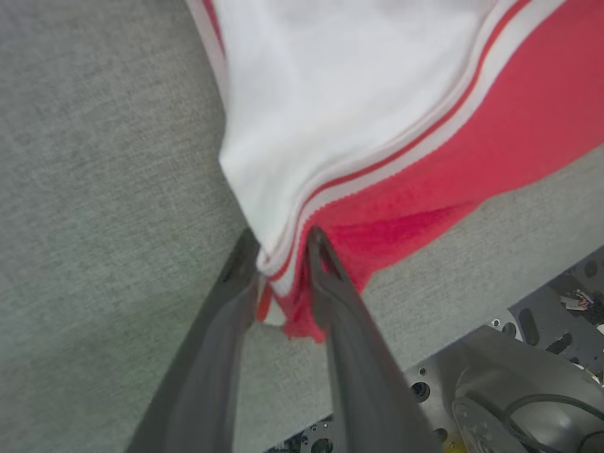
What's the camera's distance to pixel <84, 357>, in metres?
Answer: 0.095 meters
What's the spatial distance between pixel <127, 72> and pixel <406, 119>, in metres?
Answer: 0.088 meters
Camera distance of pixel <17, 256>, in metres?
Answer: 0.082 meters
